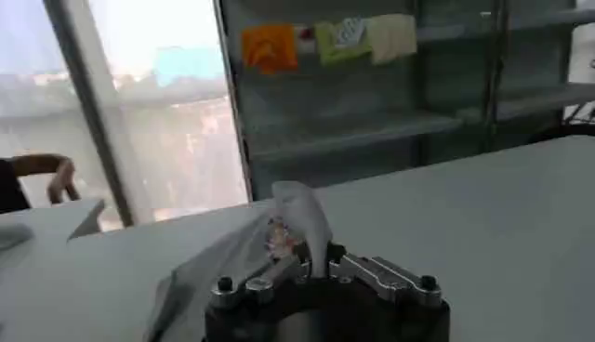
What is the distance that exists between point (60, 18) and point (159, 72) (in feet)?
1.49

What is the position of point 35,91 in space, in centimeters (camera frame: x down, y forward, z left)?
(-40.2, 146.6, 126.6)

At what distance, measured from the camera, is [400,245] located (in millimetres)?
430

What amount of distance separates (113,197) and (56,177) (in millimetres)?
517

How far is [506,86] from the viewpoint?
173.4 cm

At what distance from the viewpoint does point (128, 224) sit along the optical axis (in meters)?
1.73

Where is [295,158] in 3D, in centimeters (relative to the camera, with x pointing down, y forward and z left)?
(-8.3, 154.4, 1.7)

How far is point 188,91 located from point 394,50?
1.01m

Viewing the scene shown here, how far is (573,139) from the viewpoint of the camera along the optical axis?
74.6 centimetres

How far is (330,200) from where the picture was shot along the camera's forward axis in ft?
1.92

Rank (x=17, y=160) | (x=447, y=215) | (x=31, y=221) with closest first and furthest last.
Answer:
(x=447, y=215)
(x=31, y=221)
(x=17, y=160)

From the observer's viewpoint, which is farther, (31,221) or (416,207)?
(31,221)

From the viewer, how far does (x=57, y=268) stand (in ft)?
1.54

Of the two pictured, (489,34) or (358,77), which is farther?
(358,77)

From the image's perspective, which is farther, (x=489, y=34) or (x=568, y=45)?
(x=568, y=45)

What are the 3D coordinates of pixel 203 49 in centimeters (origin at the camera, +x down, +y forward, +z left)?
(-61.5, 150.0, 46.9)

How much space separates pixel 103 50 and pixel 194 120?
514 mm

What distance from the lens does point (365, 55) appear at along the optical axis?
1107mm

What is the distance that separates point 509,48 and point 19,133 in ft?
8.48

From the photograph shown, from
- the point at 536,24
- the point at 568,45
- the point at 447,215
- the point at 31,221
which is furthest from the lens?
the point at 568,45

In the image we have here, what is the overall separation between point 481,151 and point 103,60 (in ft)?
5.79

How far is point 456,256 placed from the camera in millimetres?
396

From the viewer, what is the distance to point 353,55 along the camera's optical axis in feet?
3.56
